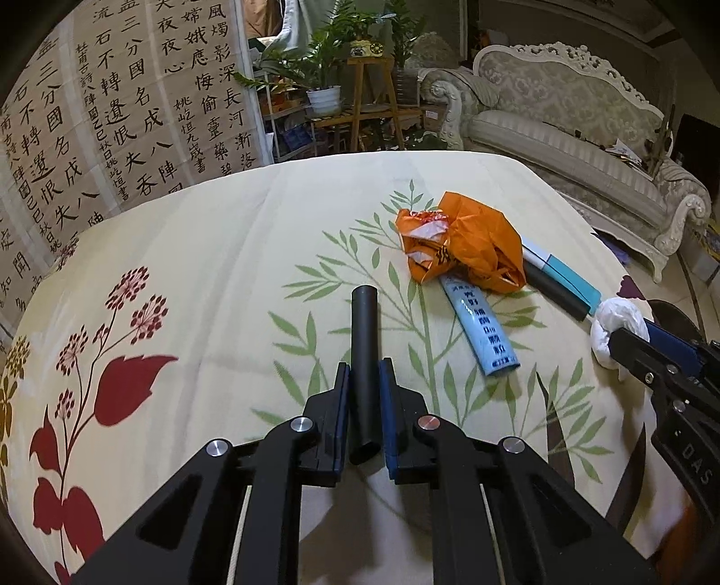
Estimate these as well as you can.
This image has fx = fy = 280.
Of the spot at pixel (328, 146) and the spot at pixel (461, 204), is the latter farther from the camera? Answer yes or no. no
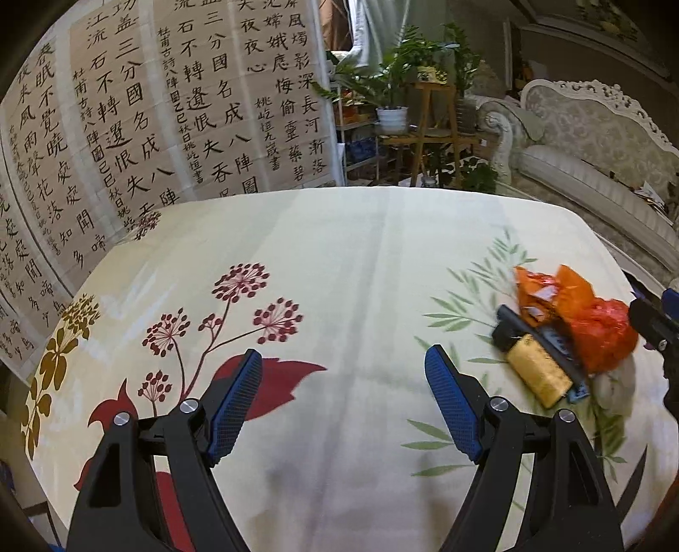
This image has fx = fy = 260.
Of the spot at pixel (281, 424) and the spot at pixel (324, 180), is the latter farther from the camera? Answer yes or no. yes
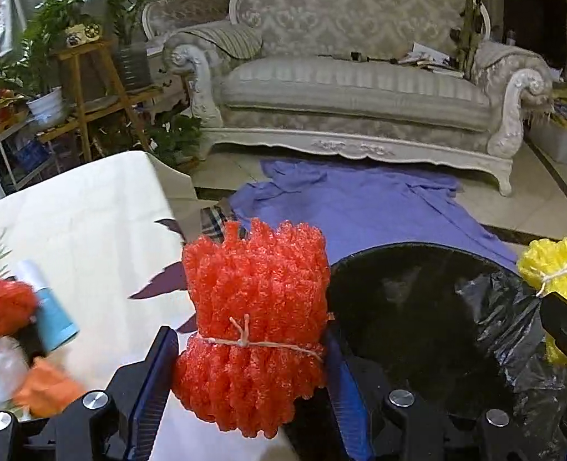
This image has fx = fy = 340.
Of the spot at pixel (503, 37) and the spot at pixel (398, 344), is the latter farther from the camera? Answer yes or no. no
